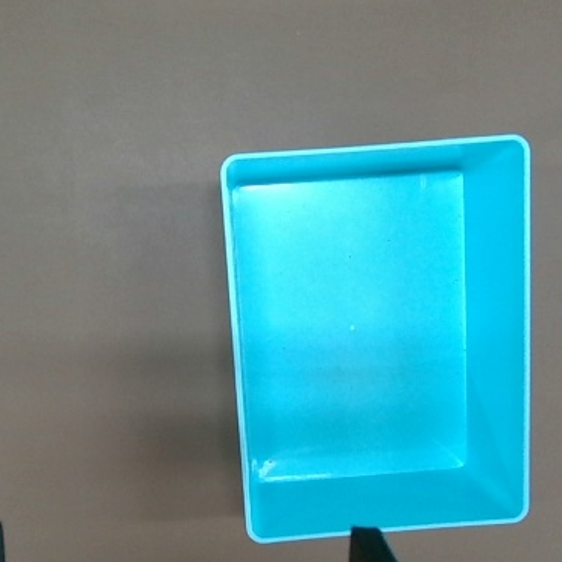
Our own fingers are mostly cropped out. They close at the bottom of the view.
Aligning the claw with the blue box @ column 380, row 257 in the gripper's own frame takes 16.7 cm right and 8.0 cm up.
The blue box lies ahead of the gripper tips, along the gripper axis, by 40.9 cm.
